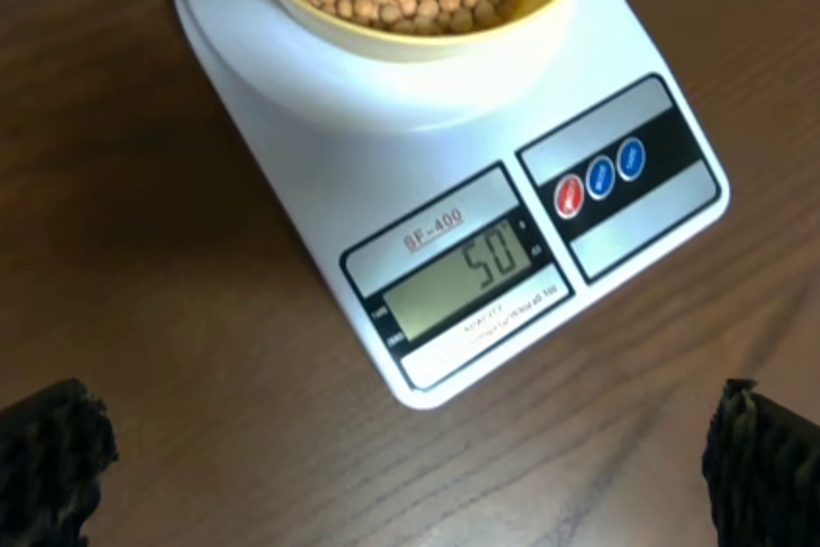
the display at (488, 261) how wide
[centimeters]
Approximately 2 cm.
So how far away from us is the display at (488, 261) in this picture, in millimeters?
Approximately 220 mm.
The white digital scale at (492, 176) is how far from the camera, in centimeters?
Approximately 22 cm.
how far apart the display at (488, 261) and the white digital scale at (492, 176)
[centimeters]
Approximately 3 cm.
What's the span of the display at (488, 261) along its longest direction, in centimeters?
Approximately 5 cm.
